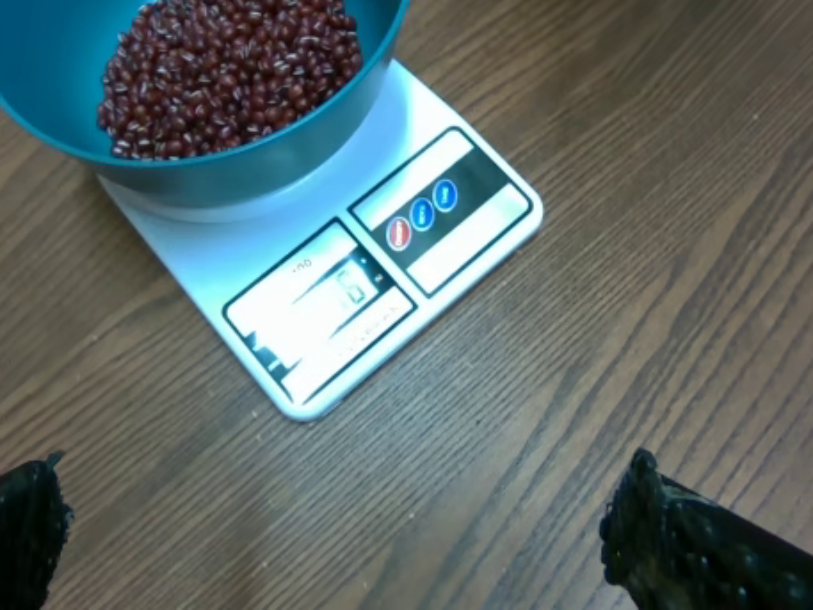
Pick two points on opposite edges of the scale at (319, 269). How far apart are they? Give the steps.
Physical span ~ 15.0 cm
Opposite edges: (199, 308), (448, 107)
Span in pixels = sqrt((448 - 199)**2 + (308 - 107)**2) = 320 px
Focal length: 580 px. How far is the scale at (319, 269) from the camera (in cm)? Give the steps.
Distance = focal length * physical span / span in pixels = 580 * 15.0 / 320 = 27.2 cm
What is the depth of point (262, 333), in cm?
25.0
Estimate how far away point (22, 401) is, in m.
0.267
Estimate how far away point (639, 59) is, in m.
0.304
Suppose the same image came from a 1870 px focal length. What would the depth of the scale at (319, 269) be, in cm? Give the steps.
Distance = focal length * physical span / span in pixels = 1870 * 15.0 / 320 = 87.7 cm
